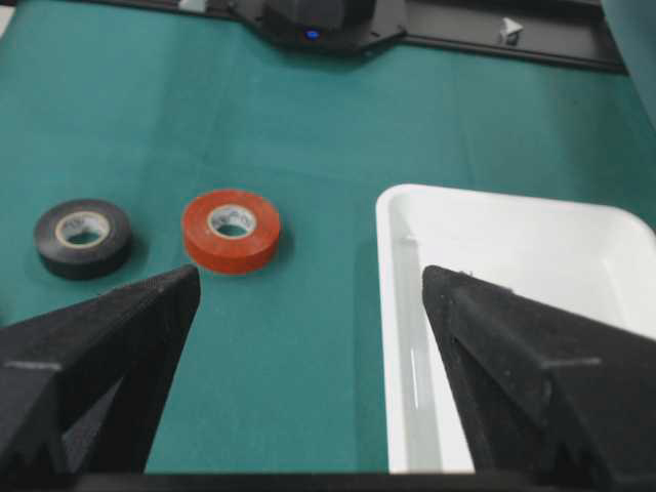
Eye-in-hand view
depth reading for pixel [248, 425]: 403 millimetres.
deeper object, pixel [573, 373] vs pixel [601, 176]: Pixel [601, 176].
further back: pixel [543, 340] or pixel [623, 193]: Pixel [623, 193].
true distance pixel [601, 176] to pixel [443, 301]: 560 millimetres.
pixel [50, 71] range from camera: 629 millimetres.
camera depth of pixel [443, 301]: 138 millimetres.
